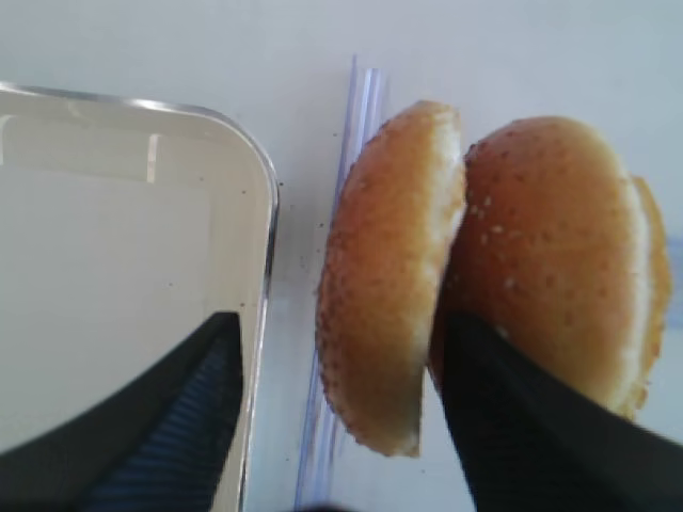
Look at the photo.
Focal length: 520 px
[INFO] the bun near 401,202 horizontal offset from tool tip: Right 1.2 cm.
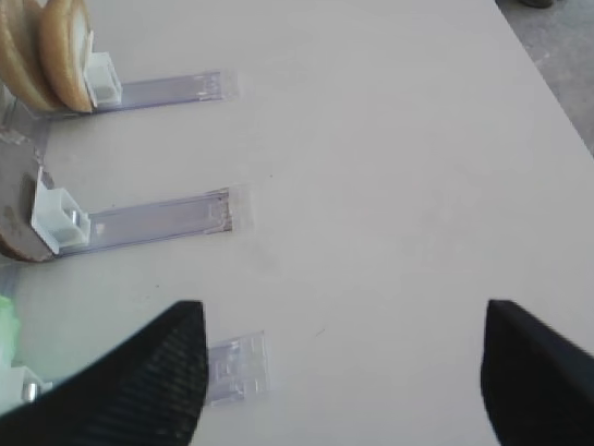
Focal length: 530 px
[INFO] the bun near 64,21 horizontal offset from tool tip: Left 21.1 cm.
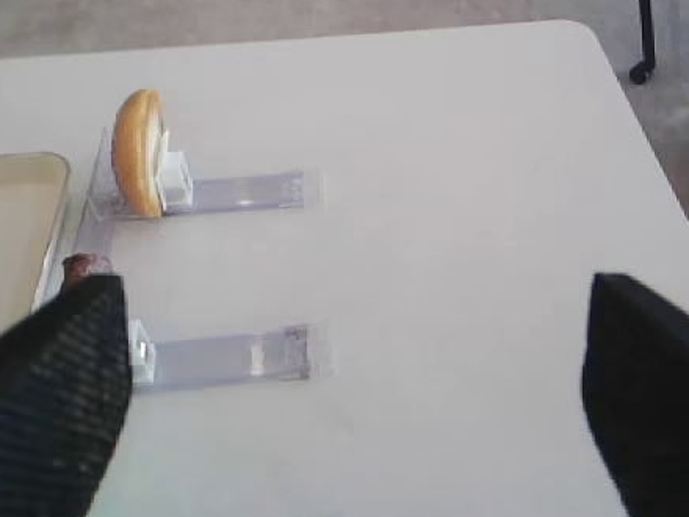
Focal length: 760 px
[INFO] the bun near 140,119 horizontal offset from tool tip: Left 15.1 cm.
